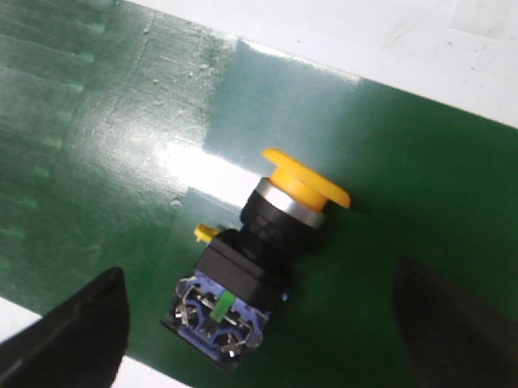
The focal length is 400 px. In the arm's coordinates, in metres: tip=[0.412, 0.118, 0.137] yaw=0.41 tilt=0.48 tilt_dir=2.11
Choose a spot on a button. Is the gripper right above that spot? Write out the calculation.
Button: pixel (259, 254)
Spot straight below the gripper: (271, 282)
Gap right in the picture ≈ -0.004 m
Gap up in the picture ≈ 0.011 m
Picture right, in the arm's axes = (cos(yaw), sin(yaw)) = (cos(0.41), sin(0.41)) = (0.917, 0.399)
Picture up, in the arm's axes = (-sin(yaw), cos(yaw)) = (-0.399, 0.917)
Move = gap right * picture right + gap up * picture up = -0.004 * (0.917, 0.399) + 0.011 * (-0.399, 0.917) = (-0.008, 0.008) m
Target = tip + move = (0.412, 0.118) + (-0.008, 0.008) = (0.404, 0.126) m
Distance to move = sqrt((-0.008)^2 + 0.008^2) = 0.011 m
Lined up (within 0.02 m)? 0.011 < 0.02, so yes
